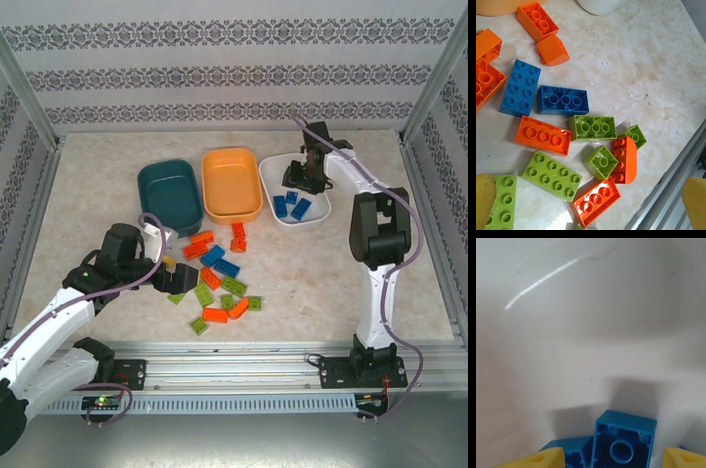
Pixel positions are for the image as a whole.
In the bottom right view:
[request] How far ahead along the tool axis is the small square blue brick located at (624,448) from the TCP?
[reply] 2.8 centimetres.
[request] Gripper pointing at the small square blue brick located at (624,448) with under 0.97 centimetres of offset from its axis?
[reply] No.
